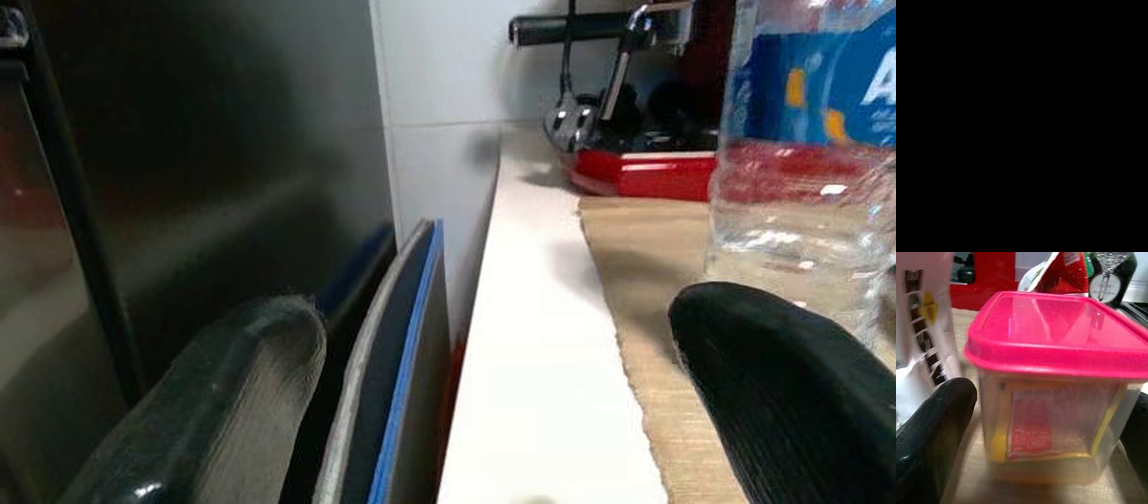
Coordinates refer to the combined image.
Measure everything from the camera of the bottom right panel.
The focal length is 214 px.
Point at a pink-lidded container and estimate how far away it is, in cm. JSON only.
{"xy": [1064, 384], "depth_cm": 6.4}
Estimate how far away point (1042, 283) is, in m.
0.15
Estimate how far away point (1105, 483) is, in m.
0.09
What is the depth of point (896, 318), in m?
0.07
